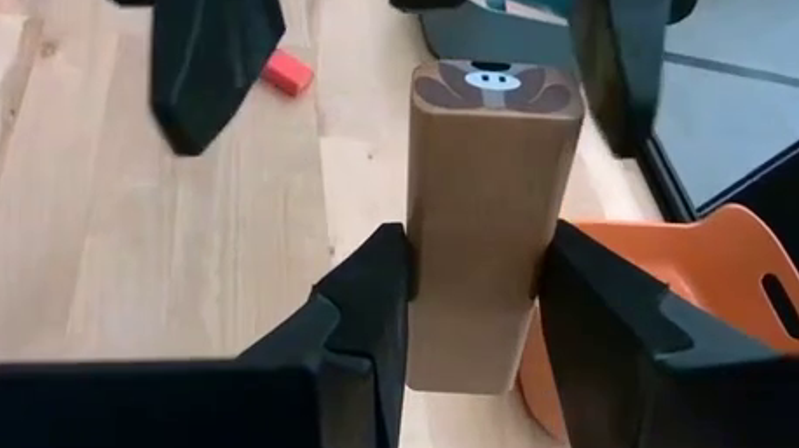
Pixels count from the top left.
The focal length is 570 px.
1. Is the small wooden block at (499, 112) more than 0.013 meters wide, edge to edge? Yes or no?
Yes
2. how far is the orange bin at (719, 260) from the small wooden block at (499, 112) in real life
16.2 inches
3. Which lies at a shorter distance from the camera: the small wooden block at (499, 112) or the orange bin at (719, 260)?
The small wooden block is closer.
